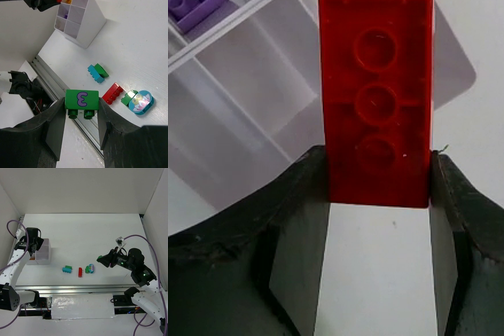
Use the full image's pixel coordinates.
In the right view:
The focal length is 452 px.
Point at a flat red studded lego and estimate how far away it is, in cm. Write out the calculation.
Position in the image: (374, 95)
Endpoints: (321, 99), (430, 101)
Size in pixels = √((430 − 321)² + (101 − 99)²) = 109 px
Real size ≈ 3.3 cm
Depth = focal length × real size / size in pixels = 452 × 3.3 / 109 = 13.7 cm
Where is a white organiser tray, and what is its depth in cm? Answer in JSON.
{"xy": [177, 124], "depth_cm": 28.6}
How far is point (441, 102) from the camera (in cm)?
23.7
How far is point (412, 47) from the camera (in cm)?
12.9
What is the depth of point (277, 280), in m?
0.084
